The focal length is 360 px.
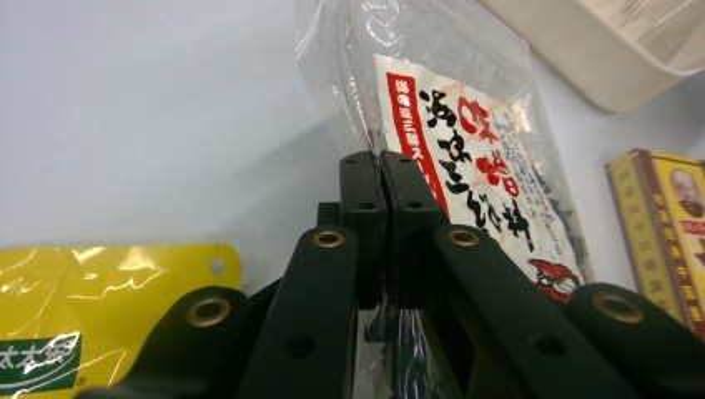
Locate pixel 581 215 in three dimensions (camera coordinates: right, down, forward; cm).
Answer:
(14.3, 1.0, 22.5)

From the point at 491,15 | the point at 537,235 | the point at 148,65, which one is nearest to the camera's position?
the point at 537,235

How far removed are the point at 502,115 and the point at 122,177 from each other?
0.624 ft

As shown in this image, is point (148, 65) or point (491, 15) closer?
point (148, 65)

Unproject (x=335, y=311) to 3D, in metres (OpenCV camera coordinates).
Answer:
(-0.003, 0.018, 0.058)

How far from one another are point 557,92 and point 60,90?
12.45 inches

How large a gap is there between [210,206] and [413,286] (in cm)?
12.5

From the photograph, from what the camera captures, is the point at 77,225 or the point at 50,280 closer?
the point at 50,280

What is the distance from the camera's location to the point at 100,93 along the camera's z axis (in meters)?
0.191

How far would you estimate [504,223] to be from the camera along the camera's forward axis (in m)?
0.138

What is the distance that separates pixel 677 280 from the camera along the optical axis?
0.625 ft

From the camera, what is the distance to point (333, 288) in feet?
0.208

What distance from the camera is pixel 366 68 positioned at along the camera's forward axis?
0.131 m

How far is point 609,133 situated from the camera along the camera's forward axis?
10.25 inches

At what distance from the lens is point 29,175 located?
167 millimetres

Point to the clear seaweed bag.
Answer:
(464,175)

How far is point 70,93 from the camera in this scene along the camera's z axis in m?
0.188

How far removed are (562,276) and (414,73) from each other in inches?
4.00
